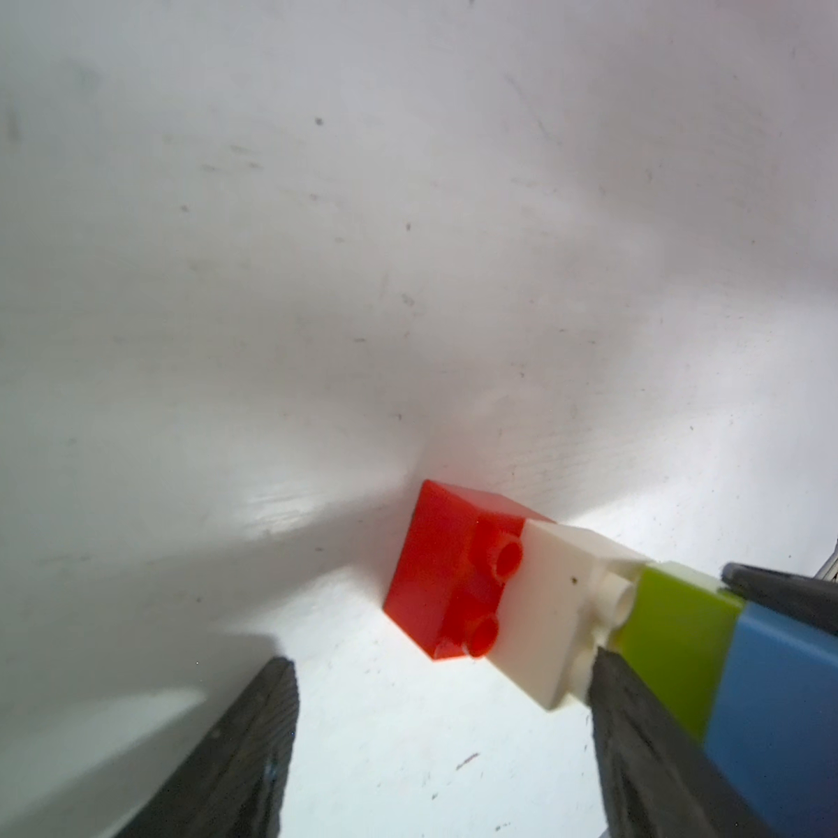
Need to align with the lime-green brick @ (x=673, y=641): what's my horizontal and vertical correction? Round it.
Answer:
0.05 m right, then 0.01 m up
